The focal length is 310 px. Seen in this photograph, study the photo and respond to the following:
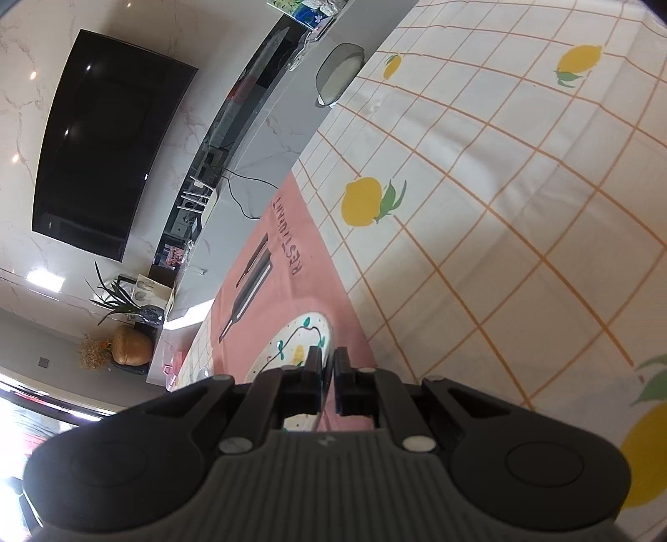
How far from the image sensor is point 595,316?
3.86 inches

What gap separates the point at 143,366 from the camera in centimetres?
207.8

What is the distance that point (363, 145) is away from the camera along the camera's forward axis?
0.955ft

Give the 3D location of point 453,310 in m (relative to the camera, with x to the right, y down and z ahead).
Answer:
(0.069, 0.016, 0.164)

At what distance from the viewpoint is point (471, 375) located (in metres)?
0.14

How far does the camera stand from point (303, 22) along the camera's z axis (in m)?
1.09

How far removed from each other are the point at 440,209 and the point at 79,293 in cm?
236.6

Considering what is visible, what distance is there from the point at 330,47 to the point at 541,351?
1.35 m

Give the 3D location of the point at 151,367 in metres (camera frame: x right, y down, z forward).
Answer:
(-1.338, 0.648, 2.028)

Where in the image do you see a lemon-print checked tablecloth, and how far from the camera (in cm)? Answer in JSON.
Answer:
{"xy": [500, 209], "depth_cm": 15.4}

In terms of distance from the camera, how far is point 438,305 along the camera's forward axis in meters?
0.17

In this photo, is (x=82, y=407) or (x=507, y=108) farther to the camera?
(x=82, y=407)

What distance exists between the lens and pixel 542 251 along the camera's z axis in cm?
12.8

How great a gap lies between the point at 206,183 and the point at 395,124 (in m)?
1.45

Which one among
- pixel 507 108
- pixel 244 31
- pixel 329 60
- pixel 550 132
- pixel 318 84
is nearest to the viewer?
pixel 550 132

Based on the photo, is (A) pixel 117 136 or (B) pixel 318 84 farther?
(A) pixel 117 136

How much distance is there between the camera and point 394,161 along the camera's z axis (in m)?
0.24

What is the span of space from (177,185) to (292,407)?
5.593 ft
